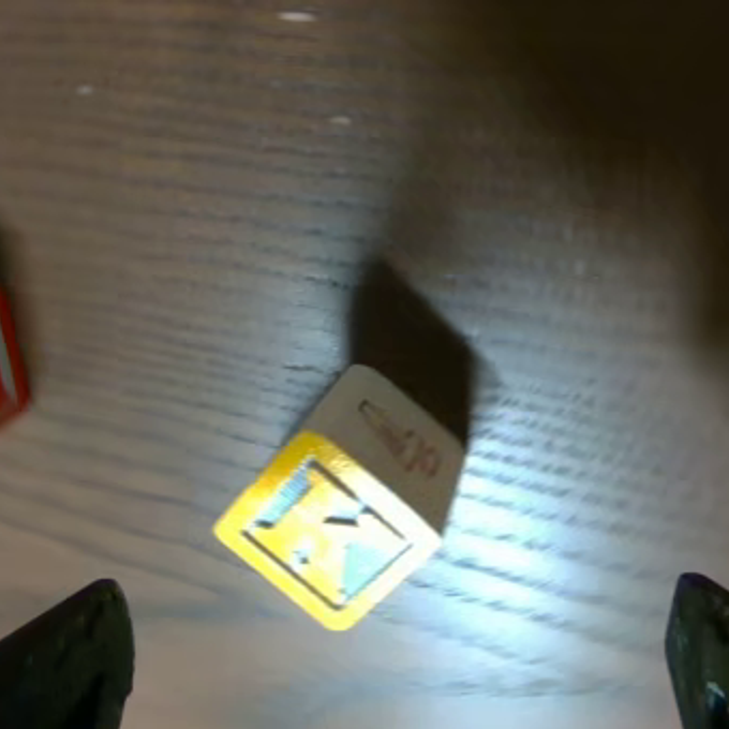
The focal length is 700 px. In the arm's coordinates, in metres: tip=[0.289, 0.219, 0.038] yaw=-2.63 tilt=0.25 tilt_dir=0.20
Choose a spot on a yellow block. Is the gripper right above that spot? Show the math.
Yellow block: at (339, 504)
Where the gripper would land: (413, 560)
Offset right in the picture ~ -0.013 m
Offset up in the picture ~ 0.008 m
Picture right, in the arm's axes = (cos(yaw), sin(yaw)) = (cos(-2.63), sin(-2.63)) = (-0.872, -0.490)
Picture up, in the arm's axes = (-sin(yaw), cos(yaw)) = (0.490, -0.872)
Move = offset right * picture right + offset up * picture up = -0.013 * (-0.872, -0.490) + 0.008 * (0.490, -0.872) = (0.015, -0.001) m
Goal = tip + move = (0.289, 0.219) + (0.015, -0.001) = (0.304, 0.218) m
Length of the move = sqrt(0.015**2 + (-0.001)**2) = 0.015 m
Lined up (within 0.02 m)? 0.015 < 0.02, so yes
